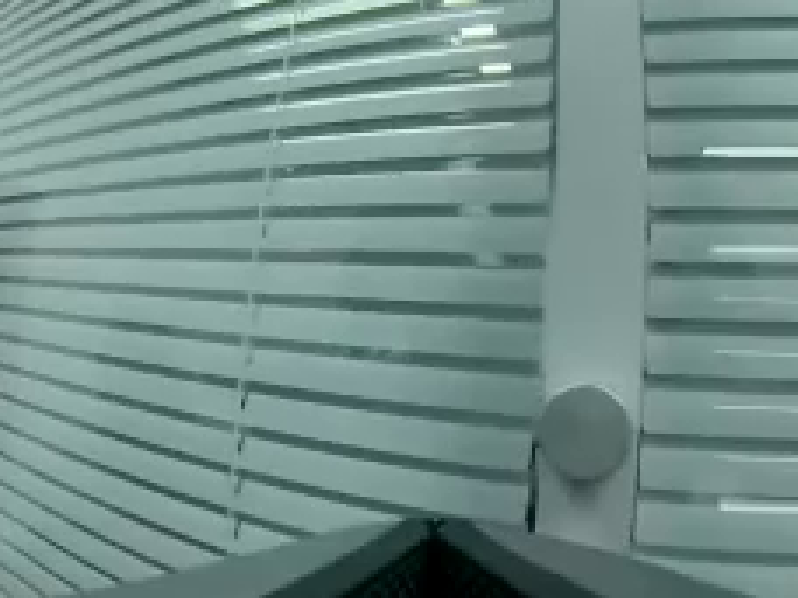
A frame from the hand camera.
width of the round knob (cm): 3.1
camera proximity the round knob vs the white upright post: round knob
